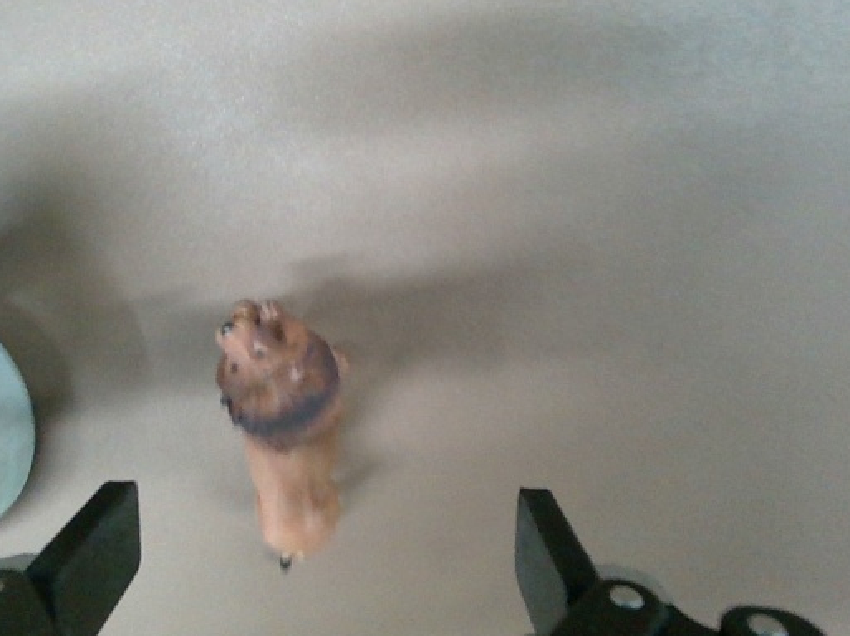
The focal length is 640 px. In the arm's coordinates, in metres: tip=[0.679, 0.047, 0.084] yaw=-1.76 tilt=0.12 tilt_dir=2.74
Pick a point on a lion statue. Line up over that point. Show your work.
Lion statue: pixel (279, 444)
Going straight down, the gripper lands at: (341, 443)
Offset right in the picture: about -0.016 m
Offset up in the picture: about 0.012 m
Picture right, in the arm's axes = (cos(yaw), sin(yaw)) = (cos(-1.76), sin(-1.76)) = (-0.188, -0.982)
Picture up, in the arm's axes = (-sin(yaw), cos(yaw)) = (0.982, -0.188)
Move = offset right * picture right + offset up * picture up = -0.016 * (-0.188, -0.982) + 0.012 * (0.982, -0.188) = (0.015, 0.013) m
Target = tip + move = (0.679, 0.047) + (0.015, 0.013) = (0.694, 0.060) m
Distance to move = sqrt(0.015^2 + 0.013^2) = 0.01985 m
Lined up already (within 0.02 m)? 0.01985 < 0.02, so yes
